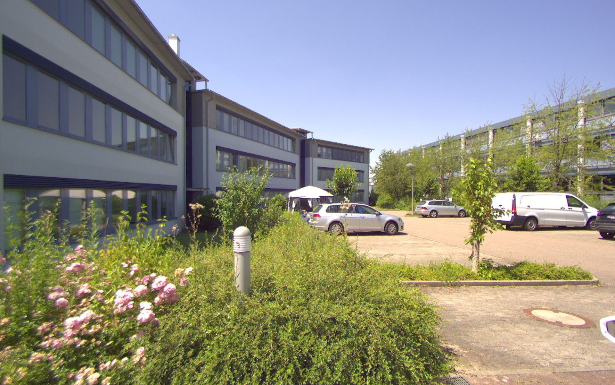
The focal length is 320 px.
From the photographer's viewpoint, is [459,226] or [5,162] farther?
[459,226]

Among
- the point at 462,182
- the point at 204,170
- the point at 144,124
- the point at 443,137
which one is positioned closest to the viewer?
the point at 462,182

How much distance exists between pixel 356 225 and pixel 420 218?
34.7ft

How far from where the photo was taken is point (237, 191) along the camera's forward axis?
942 cm

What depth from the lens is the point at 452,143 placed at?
1436 inches

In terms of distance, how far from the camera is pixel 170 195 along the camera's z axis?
19.7 meters

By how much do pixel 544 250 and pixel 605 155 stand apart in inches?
810

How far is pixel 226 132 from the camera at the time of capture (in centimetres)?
2703

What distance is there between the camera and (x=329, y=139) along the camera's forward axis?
157 feet

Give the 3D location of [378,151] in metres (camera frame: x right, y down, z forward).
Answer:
(9.94, -6.02, 45.53)

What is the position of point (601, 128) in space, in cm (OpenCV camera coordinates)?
(2118, -464, 2292)

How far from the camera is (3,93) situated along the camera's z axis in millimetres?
7859

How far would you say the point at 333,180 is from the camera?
16.9 m

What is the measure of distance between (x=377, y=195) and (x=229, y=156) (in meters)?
30.0

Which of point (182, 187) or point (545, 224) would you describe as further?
point (182, 187)

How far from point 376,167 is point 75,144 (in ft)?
132

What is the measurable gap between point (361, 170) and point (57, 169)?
49.2m

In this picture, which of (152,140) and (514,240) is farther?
(152,140)

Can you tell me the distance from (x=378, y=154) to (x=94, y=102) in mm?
37602

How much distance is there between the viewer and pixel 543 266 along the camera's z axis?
621 centimetres

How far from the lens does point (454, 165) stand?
37487mm

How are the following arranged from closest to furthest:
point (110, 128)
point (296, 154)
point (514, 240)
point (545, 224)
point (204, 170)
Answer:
point (514, 240) → point (110, 128) → point (545, 224) → point (204, 170) → point (296, 154)

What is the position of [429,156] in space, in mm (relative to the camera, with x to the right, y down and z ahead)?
(14418, -4482, 38050)
